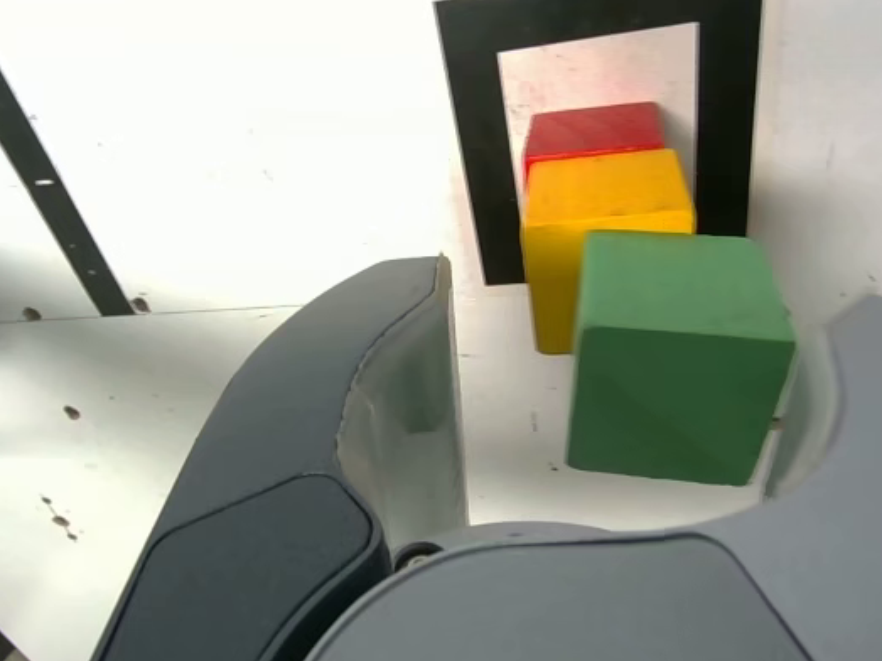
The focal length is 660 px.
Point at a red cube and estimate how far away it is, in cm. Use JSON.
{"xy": [619, 128], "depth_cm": 19.8}
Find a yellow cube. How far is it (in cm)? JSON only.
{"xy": [626, 189], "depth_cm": 16.6}
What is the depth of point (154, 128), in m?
0.252
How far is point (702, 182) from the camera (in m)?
0.226
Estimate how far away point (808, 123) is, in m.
0.208
